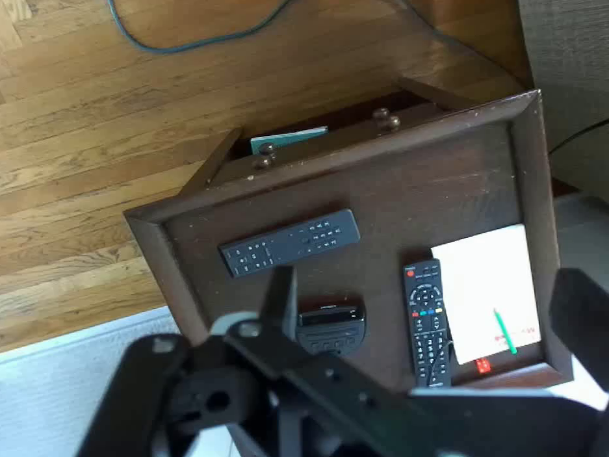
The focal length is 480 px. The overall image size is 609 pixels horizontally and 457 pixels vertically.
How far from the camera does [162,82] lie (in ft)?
4.050

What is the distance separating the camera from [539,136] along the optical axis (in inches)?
21.70

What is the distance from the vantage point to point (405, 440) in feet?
0.236

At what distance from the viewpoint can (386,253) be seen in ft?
2.075

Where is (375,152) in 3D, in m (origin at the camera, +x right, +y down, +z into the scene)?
(0.087, -0.092, 0.574)

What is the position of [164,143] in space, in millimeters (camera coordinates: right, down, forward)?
(-369, -226, 1290)

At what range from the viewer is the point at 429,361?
26.14 inches

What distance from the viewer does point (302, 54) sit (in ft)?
3.964

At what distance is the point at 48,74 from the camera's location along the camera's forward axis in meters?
1.227

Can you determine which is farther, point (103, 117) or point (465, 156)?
point (103, 117)

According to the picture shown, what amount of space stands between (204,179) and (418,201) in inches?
11.11

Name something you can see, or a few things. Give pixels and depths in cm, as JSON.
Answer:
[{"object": "paper sheet", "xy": [478, 280], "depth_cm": 64.0}, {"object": "side table", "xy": [433, 189], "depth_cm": 60.2}, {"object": "green stick", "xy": [504, 332], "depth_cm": 66.2}]

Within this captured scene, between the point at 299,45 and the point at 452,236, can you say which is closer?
the point at 452,236

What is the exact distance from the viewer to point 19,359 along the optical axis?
152.1 centimetres

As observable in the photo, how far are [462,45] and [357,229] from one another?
2.738ft

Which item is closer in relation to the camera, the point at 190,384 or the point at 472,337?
the point at 190,384

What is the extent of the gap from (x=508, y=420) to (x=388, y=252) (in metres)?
0.552

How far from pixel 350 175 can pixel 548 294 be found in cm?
31.6
